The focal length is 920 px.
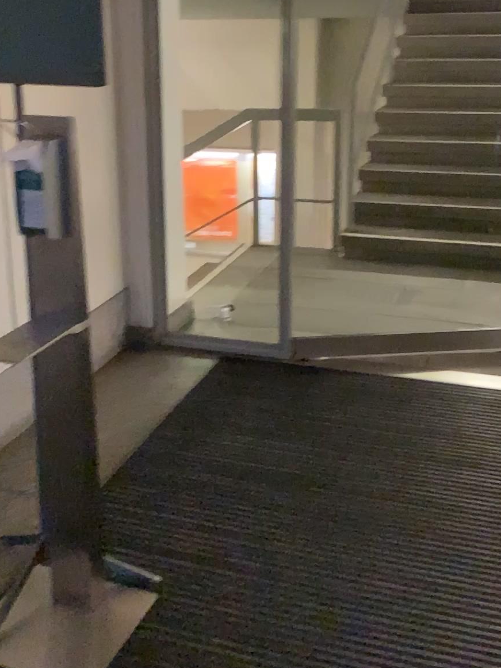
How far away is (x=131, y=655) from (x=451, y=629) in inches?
32.8

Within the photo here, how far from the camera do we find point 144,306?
14.6ft

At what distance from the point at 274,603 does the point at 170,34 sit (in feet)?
8.93

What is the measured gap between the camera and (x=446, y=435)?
3556 mm

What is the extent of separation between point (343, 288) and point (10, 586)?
95.0 inches

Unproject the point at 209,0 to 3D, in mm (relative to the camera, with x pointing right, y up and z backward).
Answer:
(-185, 1523, -4077)

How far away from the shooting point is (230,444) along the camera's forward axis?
11.5 feet

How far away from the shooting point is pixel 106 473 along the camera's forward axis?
3222 millimetres

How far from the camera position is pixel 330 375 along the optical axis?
13.4 ft

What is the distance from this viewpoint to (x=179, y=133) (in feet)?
14.5

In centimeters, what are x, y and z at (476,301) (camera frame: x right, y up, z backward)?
(107, 15, -439)

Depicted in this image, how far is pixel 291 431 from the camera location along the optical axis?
11.8 feet

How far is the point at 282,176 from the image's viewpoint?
13.1ft

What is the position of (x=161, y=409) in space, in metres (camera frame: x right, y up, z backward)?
(-0.36, -0.31, -3.75)

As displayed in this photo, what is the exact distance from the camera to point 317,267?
15.3 feet
